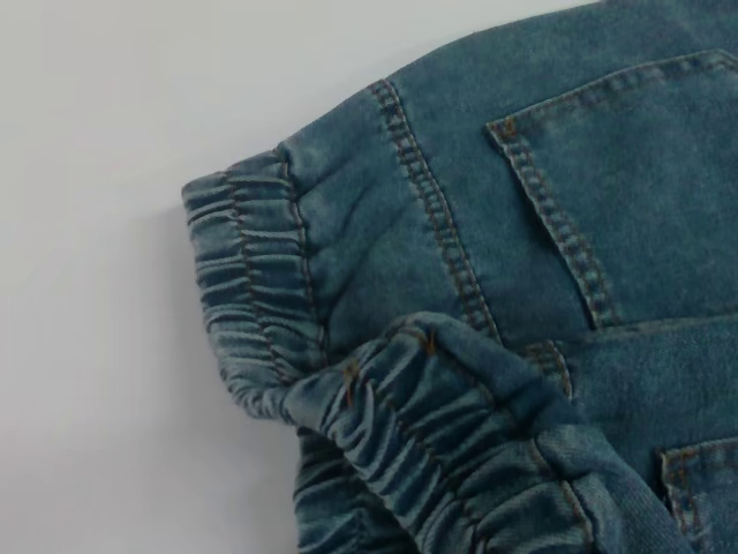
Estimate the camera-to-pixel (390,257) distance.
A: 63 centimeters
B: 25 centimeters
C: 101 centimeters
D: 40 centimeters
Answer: B
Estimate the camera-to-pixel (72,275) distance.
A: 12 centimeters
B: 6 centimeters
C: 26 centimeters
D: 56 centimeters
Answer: C
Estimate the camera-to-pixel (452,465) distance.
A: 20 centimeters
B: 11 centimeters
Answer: A
